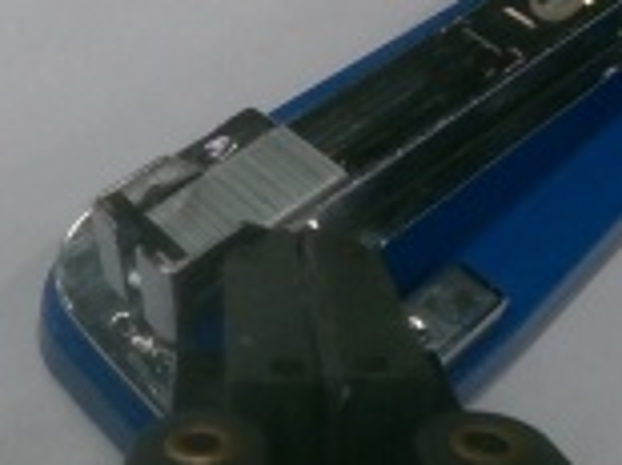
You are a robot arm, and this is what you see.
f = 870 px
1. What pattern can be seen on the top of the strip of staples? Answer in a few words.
Fine parallel lines
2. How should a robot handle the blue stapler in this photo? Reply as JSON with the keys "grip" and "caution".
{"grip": "hold it firmly by the sides of its blue body", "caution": "keep clear of the exposed staples and avoid tipping it so they spill out"}
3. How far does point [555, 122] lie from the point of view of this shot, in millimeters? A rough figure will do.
140 mm
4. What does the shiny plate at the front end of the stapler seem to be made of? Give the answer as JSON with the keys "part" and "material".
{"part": "shiny front plate", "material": "metal"}
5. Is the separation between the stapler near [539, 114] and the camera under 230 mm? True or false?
true
